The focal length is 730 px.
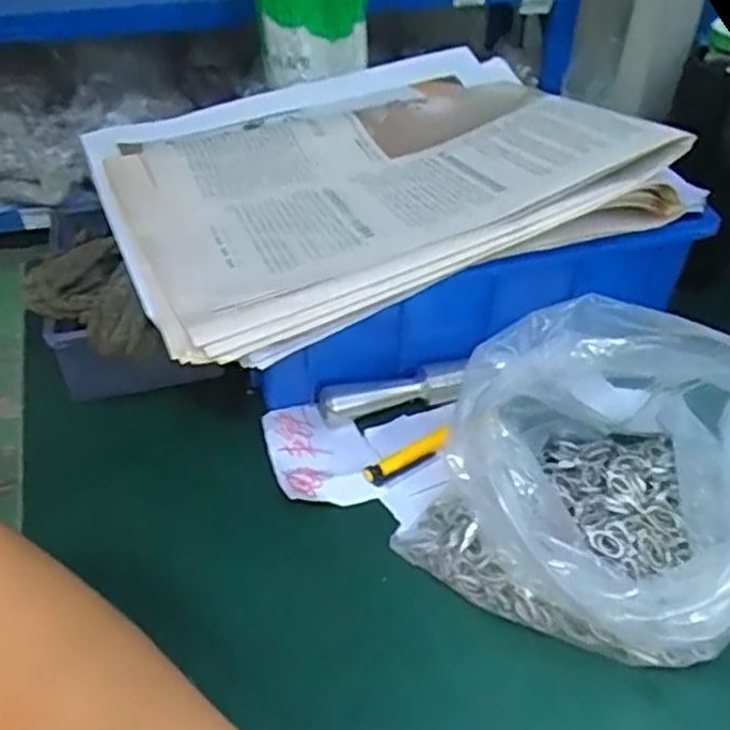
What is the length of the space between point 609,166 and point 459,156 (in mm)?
89

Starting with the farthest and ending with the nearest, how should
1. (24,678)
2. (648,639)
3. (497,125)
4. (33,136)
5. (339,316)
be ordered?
(33,136) → (497,125) → (339,316) → (648,639) → (24,678)

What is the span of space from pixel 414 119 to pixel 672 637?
32.8 cm

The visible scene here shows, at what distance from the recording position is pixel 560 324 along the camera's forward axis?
0.353 meters

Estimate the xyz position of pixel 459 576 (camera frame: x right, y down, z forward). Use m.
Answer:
(0.043, 0.097, 0.338)

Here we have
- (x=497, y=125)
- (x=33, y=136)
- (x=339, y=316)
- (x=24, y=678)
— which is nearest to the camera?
(x=24, y=678)

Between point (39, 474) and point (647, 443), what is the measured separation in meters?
0.319

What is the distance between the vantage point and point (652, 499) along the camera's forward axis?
0.355m

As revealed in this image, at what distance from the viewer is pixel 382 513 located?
37.3cm

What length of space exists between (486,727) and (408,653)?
4.3 cm

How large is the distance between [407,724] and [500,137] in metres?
0.313

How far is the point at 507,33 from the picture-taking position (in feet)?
6.097

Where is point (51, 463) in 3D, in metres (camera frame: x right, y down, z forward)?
(-0.165, 0.052, 0.384)

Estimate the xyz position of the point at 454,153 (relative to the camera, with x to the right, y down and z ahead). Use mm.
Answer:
(52, -123, 427)

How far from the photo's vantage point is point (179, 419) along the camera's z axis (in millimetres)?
424

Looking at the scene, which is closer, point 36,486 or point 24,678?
point 24,678

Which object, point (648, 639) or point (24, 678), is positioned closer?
point (24, 678)

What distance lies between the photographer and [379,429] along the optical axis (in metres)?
0.417

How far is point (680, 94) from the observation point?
471 mm

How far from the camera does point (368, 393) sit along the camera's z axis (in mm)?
419

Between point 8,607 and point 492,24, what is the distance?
1.836 metres

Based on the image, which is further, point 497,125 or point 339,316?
point 497,125

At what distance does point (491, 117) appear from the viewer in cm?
45.8
